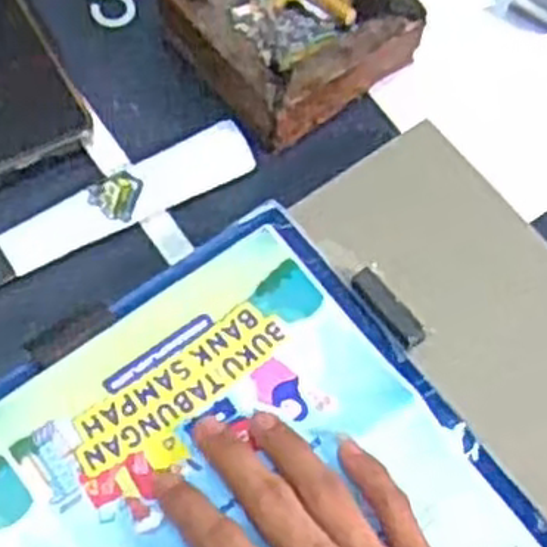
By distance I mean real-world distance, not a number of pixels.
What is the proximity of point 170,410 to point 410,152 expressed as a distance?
0.173 metres

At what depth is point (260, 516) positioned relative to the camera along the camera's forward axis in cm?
36.5

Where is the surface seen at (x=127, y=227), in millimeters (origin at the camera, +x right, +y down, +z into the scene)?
(-70, -22, 475)

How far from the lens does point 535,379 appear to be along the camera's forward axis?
442 millimetres

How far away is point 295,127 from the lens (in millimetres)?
481

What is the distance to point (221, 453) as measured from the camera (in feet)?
1.267

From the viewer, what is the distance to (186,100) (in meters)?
0.514

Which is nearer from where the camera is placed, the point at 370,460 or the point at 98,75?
the point at 370,460

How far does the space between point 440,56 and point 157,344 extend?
226mm

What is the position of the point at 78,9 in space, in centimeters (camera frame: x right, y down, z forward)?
(-10.4, -14.0, 53.8)

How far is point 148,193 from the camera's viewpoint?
487 millimetres

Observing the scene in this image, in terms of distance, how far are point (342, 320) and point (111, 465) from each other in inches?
4.65

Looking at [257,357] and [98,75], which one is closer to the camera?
[257,357]

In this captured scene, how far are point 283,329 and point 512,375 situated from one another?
0.109m

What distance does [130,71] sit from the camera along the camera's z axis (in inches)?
20.70

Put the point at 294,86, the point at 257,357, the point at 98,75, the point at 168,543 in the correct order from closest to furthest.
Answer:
the point at 168,543 → the point at 257,357 → the point at 294,86 → the point at 98,75

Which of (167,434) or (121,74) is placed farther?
(121,74)

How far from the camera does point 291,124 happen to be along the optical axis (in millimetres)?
474

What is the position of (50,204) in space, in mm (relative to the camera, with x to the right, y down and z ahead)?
(-109, -33, 485)

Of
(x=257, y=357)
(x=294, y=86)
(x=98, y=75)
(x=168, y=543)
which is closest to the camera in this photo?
(x=168, y=543)

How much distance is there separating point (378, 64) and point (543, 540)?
24.2cm

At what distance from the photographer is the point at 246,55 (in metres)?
0.476
